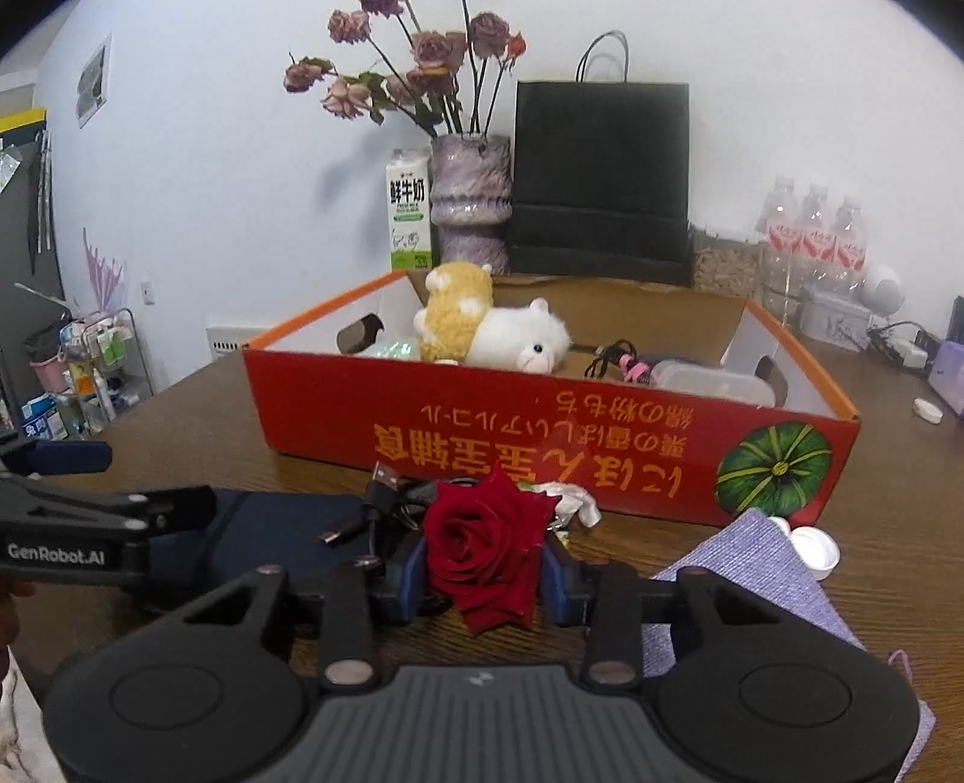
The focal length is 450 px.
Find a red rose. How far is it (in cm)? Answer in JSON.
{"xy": [483, 531], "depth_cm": 13.5}
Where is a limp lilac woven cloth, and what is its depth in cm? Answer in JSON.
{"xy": [751, 553], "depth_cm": 16.1}
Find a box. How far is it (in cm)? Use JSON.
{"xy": [651, 452], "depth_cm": 19.1}
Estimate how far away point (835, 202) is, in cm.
47.0
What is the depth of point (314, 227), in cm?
86.5
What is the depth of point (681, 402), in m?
0.173
